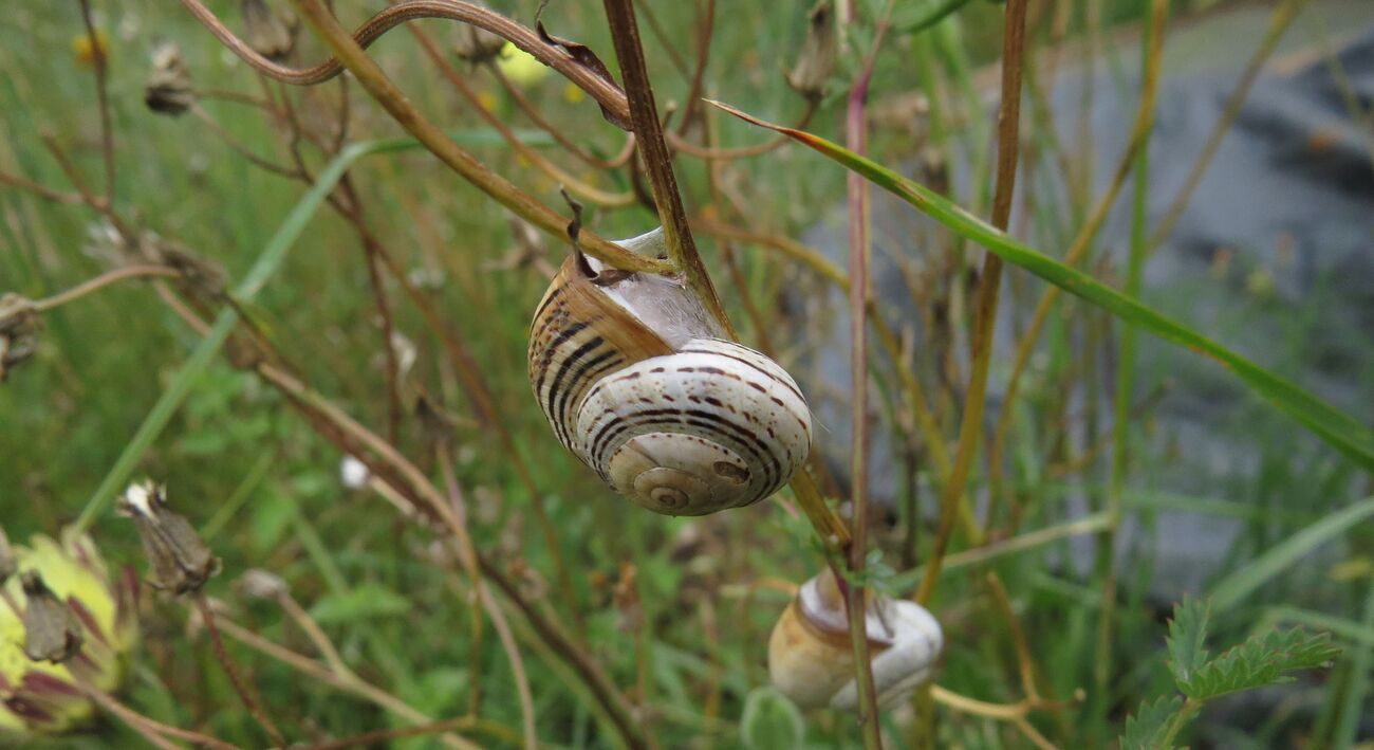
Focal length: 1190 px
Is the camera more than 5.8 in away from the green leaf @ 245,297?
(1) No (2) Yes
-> 1
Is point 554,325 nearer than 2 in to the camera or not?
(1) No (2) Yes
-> 1
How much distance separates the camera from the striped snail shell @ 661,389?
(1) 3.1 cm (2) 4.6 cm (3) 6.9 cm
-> 3
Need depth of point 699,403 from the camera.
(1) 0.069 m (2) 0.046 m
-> 1
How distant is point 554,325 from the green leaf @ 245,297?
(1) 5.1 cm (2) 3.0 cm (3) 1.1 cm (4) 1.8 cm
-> 1
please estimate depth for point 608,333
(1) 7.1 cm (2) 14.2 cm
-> 1
